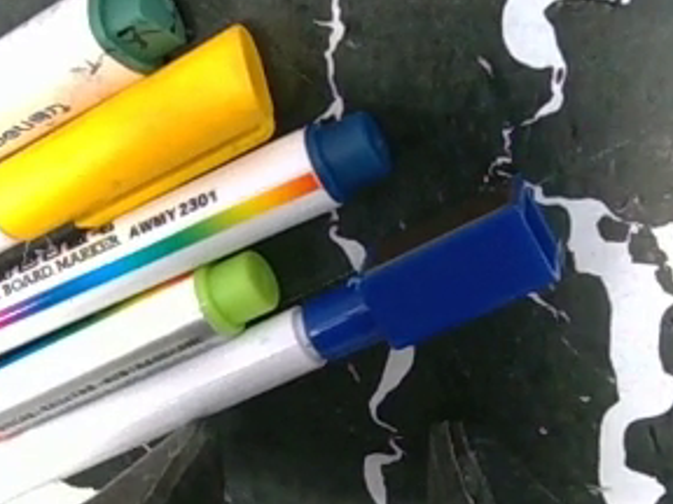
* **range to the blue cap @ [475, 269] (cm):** 12.8
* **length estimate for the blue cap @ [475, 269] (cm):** 3.5
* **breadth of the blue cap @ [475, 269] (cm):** 1.2
